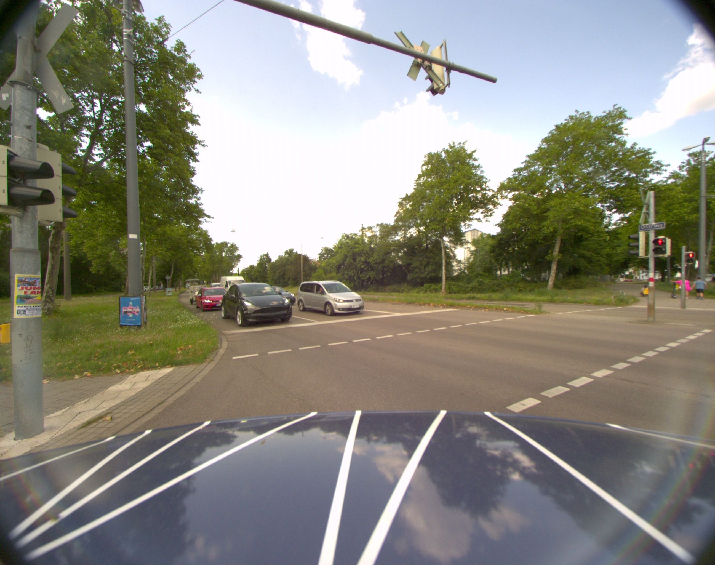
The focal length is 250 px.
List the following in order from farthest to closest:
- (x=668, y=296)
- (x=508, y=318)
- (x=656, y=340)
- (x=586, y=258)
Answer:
(x=586, y=258)
(x=668, y=296)
(x=508, y=318)
(x=656, y=340)

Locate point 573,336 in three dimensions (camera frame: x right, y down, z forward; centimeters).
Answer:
(594, 143, 696)

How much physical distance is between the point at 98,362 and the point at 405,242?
26.9m

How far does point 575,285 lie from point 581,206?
13189 millimetres

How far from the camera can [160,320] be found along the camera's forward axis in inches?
414

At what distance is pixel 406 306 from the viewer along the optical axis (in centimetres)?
1547

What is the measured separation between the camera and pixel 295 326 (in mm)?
9625

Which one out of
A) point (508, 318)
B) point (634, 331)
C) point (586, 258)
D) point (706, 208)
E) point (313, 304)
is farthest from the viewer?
point (586, 258)

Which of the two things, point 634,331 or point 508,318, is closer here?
point 634,331

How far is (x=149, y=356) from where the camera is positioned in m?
5.65

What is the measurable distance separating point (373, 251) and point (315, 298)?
22.8 meters

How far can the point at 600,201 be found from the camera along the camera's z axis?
16574 mm

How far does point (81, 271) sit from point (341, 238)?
3788 centimetres

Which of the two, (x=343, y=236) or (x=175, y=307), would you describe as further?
(x=343, y=236)

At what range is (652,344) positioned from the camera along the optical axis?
6.12m

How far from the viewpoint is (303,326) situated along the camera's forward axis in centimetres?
968

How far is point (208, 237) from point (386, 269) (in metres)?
28.1

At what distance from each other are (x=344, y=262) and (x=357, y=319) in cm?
2660

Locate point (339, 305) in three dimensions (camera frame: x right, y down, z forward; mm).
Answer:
(-865, 901, 10984)

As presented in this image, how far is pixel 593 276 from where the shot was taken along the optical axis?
2941cm

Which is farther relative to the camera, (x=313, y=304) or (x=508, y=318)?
(x=313, y=304)

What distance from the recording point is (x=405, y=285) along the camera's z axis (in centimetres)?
3204

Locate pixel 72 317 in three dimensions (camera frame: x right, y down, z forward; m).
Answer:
(-13.09, 1.45, 11.50)
